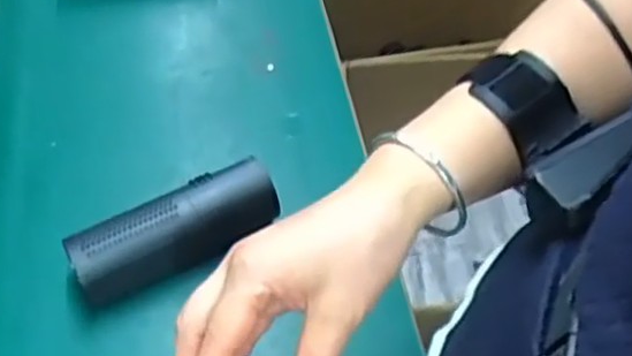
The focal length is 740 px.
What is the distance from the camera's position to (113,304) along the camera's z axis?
1.784ft

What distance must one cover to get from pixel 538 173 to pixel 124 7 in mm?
557

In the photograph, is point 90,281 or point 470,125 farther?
point 90,281

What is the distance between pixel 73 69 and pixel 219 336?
0.487m

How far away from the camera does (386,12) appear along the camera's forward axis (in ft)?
4.601

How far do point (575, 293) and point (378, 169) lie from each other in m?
0.108

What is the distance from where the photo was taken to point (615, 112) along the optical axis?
37.3 cm

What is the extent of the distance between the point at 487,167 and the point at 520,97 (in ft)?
0.127

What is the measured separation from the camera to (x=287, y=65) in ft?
2.380

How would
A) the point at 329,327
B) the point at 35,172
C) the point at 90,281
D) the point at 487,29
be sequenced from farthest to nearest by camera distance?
the point at 487,29 > the point at 35,172 > the point at 90,281 > the point at 329,327

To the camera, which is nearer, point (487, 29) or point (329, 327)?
point (329, 327)

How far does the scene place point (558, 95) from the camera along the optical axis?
373 millimetres

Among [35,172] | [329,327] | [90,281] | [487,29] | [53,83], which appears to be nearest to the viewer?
[329,327]

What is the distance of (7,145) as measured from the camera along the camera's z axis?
656 mm

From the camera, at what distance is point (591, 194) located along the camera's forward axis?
0.347 m

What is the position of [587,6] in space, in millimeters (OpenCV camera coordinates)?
(134, -86, 384)

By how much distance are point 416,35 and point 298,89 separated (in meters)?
0.837

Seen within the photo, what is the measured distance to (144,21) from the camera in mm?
768

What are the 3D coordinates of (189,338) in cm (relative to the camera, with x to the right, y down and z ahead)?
(-6.0, 7.6, 34.9)

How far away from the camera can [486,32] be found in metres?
1.581

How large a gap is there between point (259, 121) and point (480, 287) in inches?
11.18

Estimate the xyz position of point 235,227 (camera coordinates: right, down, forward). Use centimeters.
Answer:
(-6.2, 3.8, 56.5)

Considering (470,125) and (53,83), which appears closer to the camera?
(470,125)
